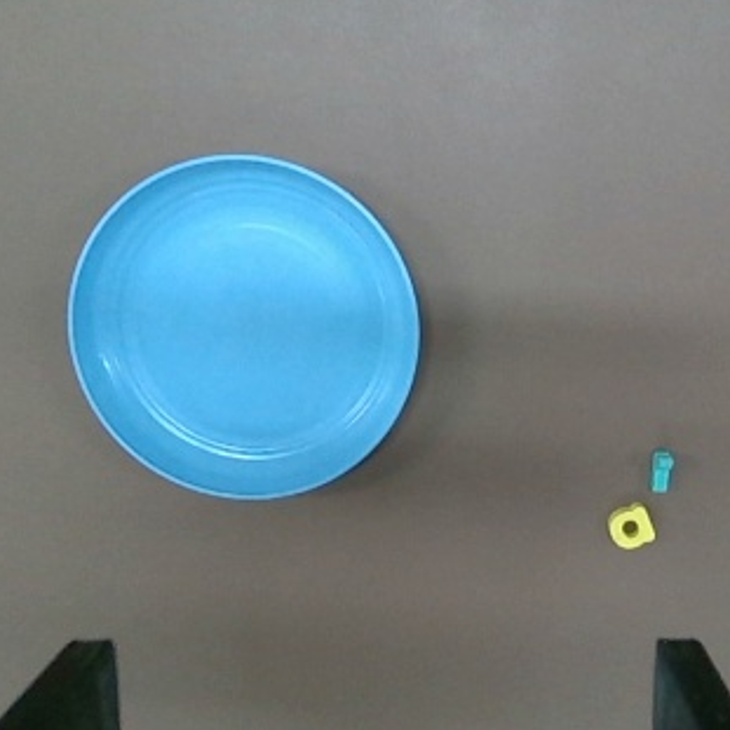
the blue plate at (242, 303) real width: 19.9 centimeters
